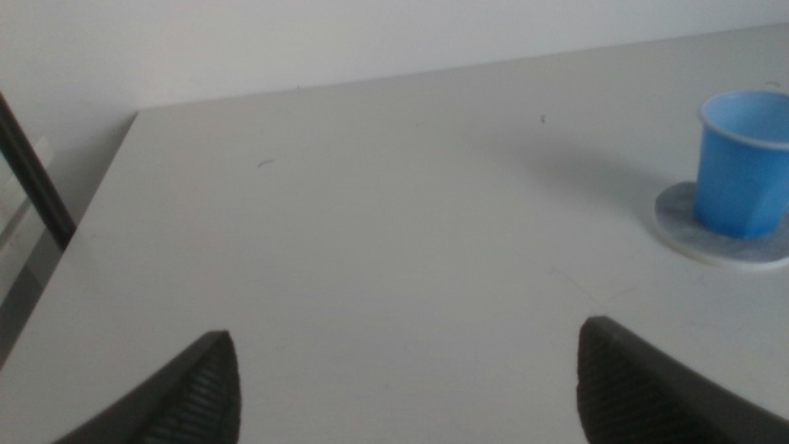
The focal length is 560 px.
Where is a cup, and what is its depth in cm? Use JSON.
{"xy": [744, 163], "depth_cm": 33.1}
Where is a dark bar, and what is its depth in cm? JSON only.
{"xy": [30, 173], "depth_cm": 43.6}
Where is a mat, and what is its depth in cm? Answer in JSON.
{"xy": [705, 242], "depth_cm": 36.4}
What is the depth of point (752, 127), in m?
0.36
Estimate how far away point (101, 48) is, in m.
0.58
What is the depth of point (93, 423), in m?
0.08
